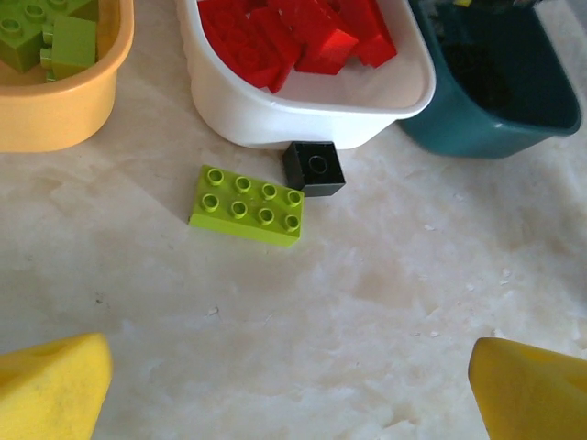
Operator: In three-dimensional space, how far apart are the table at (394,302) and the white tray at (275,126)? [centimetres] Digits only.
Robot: 14.0
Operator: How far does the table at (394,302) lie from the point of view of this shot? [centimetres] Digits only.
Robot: 24.4
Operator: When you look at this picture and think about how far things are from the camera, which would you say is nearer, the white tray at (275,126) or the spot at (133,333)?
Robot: spot at (133,333)
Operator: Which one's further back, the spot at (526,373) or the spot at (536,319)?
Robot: spot at (536,319)
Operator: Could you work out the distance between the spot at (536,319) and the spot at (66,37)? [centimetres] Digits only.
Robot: 37.7
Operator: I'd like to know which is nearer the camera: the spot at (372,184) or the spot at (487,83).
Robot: spot at (372,184)
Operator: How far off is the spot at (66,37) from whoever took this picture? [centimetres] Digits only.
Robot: 18.3
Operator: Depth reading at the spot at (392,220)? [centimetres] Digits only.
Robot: 26.9
